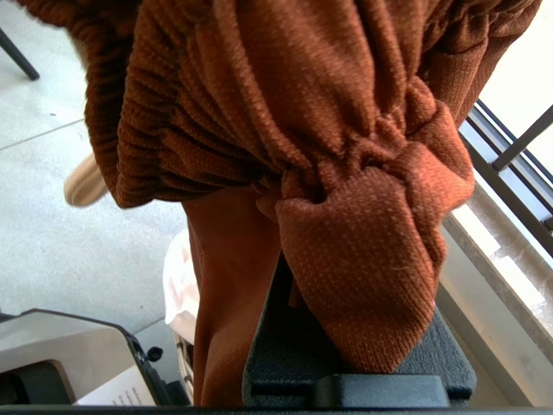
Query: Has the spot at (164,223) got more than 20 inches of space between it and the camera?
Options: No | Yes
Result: Yes
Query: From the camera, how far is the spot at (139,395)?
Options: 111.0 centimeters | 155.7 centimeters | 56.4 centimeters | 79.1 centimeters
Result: 56.4 centimeters
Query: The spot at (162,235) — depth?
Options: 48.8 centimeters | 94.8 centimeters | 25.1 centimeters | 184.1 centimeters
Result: 94.8 centimeters
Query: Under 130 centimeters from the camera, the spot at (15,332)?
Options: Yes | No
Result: Yes
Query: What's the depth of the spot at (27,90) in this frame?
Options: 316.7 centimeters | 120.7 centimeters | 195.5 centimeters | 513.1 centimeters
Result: 120.7 centimeters
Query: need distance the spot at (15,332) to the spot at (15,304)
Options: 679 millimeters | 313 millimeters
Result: 313 millimeters
